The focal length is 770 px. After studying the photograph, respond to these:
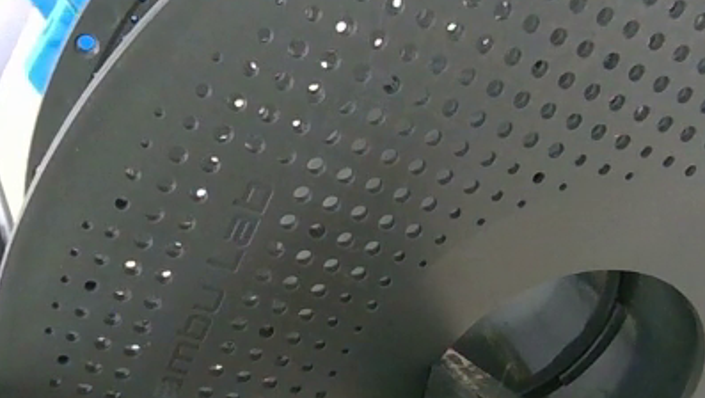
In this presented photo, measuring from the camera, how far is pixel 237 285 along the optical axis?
0.111 metres

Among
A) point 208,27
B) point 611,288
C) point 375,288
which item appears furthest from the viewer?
point 611,288

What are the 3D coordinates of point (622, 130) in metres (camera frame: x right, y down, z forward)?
(0.038, -0.010, 0.118)

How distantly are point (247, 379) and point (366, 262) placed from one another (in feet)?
0.083

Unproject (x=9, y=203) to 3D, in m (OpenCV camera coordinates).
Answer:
(-0.311, 0.003, 0.663)

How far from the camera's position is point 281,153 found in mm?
108

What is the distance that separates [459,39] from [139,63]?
0.139 ft

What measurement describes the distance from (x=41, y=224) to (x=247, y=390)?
0.130ft

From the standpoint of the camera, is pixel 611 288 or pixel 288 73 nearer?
pixel 288 73

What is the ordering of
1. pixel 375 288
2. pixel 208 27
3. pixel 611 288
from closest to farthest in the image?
pixel 208 27, pixel 375 288, pixel 611 288

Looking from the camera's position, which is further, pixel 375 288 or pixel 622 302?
pixel 622 302

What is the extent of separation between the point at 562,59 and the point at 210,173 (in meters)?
0.051

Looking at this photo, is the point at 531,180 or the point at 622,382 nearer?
the point at 531,180

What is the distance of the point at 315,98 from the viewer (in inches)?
4.15

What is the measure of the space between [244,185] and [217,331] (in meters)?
0.022

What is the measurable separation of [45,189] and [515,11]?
67 millimetres

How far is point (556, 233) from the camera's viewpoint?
123mm

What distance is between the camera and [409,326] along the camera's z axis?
12.2cm

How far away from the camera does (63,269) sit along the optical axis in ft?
0.334

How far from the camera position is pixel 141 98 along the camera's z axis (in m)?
0.099

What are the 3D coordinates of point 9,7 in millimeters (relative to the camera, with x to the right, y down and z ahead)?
(-367, -205, 792)

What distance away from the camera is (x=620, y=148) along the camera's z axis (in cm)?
11.9

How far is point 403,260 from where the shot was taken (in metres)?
0.117
